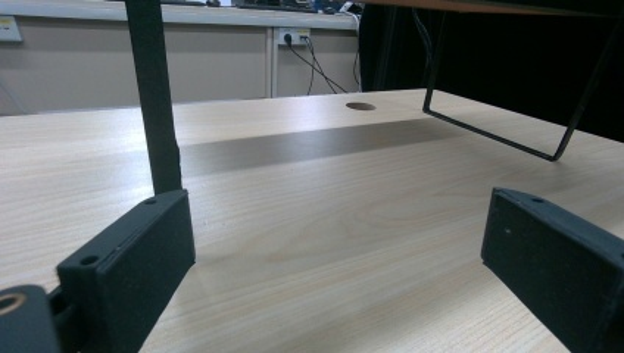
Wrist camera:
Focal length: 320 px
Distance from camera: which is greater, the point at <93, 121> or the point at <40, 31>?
the point at <40, 31>

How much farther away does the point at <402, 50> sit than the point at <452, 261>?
115.8 cm, approximately.

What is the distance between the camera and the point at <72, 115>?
39.1 cm or so.

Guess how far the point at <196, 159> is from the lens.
The camera is 30.3 cm from the point at <196, 159>.

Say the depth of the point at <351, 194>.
The camera is 26.4 cm from the point at <351, 194>.

